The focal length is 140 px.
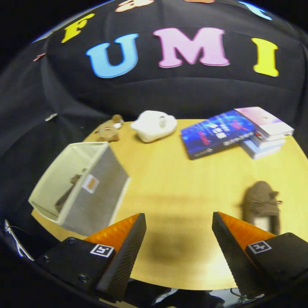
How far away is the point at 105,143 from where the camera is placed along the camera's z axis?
38.0cm

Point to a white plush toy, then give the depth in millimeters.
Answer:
(154, 125), 565 millimeters

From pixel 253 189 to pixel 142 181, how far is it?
0.342 meters

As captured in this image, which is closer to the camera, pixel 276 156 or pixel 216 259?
pixel 216 259

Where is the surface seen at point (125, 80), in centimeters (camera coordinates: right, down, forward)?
(-19.3, -49.8, 72.8)

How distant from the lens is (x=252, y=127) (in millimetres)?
406

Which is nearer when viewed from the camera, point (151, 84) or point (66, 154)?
point (66, 154)

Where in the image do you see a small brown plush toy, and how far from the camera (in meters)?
(109, 128), 0.720 meters

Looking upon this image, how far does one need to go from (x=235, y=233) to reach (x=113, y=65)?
0.944m

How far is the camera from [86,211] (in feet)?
0.928

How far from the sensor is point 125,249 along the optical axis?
0.074 m

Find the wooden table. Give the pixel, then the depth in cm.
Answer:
(179, 184), 41.6 cm

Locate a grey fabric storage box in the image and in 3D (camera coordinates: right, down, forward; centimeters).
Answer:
(85, 188), at (-16.3, 8.8, 29.1)

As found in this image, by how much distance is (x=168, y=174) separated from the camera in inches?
17.99

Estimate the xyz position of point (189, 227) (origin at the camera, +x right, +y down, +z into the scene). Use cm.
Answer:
(8.1, 20.8, 29.6)

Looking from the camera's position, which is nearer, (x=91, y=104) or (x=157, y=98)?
(x=157, y=98)

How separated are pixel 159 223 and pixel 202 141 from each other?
0.341 m

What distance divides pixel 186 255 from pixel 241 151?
0.448m

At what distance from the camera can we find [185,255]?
0.235 meters

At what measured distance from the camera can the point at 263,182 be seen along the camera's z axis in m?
0.278

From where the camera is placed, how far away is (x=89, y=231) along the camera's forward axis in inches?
10.78
